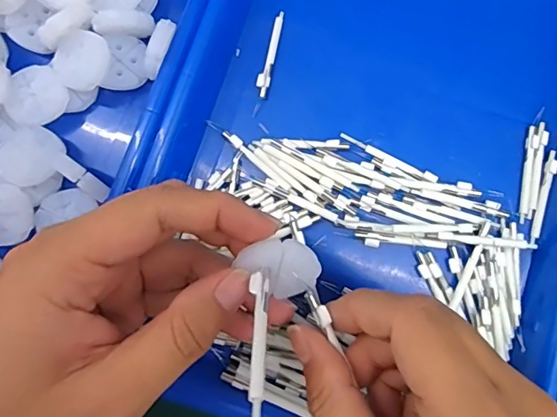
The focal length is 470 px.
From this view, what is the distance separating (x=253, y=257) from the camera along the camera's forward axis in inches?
7.98

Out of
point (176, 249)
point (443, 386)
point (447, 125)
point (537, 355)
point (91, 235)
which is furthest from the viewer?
point (447, 125)

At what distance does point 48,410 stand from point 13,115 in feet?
0.629

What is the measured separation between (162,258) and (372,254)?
0.397ft

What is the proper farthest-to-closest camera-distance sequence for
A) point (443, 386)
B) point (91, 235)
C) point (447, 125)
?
point (447, 125) > point (91, 235) > point (443, 386)

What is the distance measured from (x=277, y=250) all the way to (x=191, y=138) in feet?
0.417

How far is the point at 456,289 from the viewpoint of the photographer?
0.269 metres

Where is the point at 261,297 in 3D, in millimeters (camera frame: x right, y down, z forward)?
(-6, 35, 194)

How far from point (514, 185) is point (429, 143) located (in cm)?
5.7

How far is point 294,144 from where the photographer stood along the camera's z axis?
28.7 centimetres

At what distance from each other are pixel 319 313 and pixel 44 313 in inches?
4.13

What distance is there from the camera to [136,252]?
191mm

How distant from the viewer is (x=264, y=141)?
0.949ft

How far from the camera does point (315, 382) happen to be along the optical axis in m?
0.206

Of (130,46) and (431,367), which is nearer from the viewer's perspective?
(431,367)

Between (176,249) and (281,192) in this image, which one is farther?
(281,192)

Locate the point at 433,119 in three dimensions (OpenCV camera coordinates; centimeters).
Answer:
(9.9, -5.6, 28.9)

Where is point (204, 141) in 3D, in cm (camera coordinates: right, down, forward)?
(-4.6, -4.3, 30.2)

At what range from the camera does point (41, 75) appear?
0.979 feet

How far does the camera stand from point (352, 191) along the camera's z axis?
28.2 cm

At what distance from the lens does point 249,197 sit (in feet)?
0.941

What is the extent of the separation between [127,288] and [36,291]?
4.9cm
